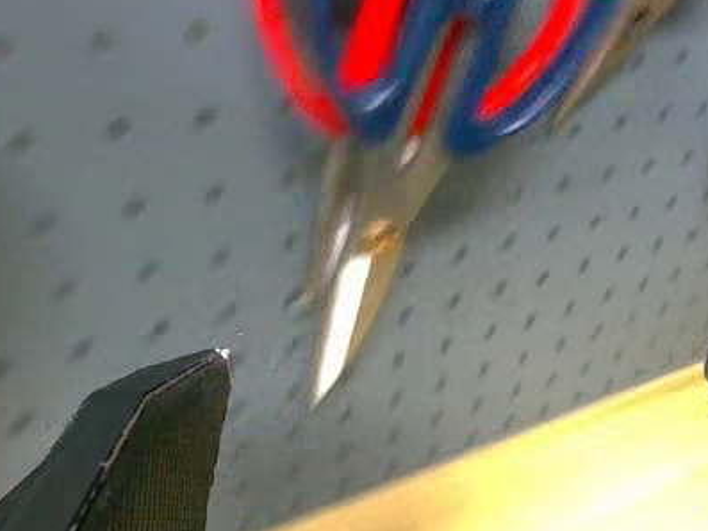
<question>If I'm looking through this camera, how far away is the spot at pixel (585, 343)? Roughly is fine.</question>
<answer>About 0.36 m from the camera.</answer>
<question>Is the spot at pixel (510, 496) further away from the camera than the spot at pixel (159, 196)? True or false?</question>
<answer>True.</answer>
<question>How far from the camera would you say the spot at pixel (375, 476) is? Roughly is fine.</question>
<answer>Somewhere near 0.34 m.</answer>
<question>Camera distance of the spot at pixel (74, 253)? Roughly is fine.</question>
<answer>Approximately 0.22 m.</answer>
